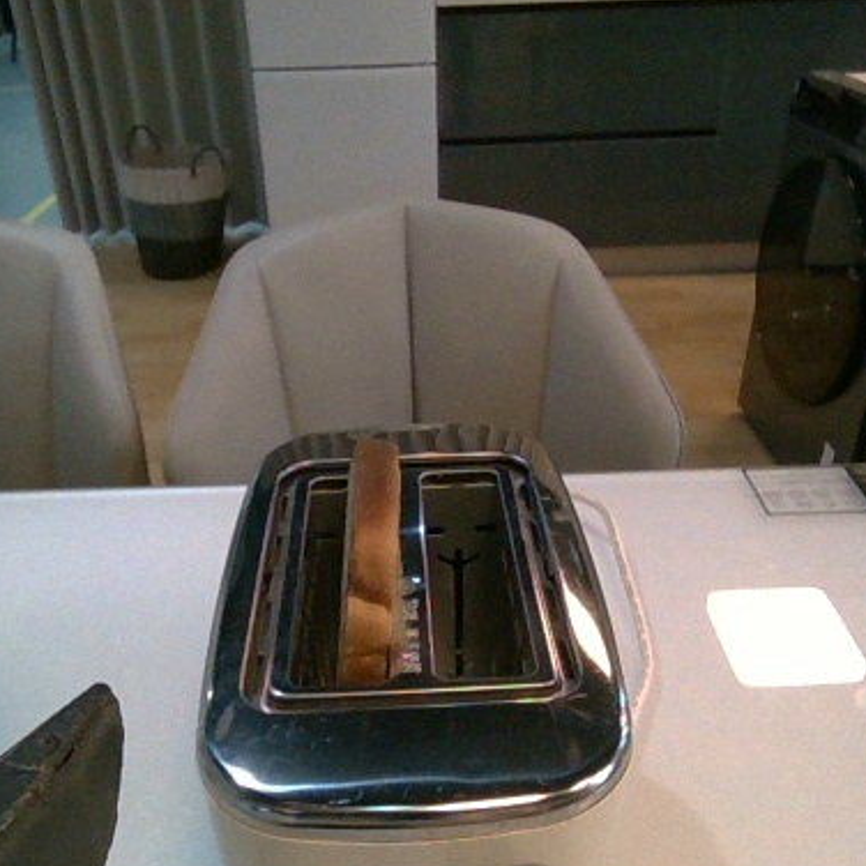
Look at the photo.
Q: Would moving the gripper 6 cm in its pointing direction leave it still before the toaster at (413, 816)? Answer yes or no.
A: Yes
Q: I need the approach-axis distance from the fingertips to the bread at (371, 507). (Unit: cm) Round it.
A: 23 cm
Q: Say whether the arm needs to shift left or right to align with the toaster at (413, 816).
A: Left
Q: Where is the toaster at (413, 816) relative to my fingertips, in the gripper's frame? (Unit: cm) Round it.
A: Left 1 cm, down 15 cm, forward 12 cm
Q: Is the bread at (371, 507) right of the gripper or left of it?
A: Left
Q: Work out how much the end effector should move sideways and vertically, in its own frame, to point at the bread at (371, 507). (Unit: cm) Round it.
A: Left 3 cm, down 10 cm
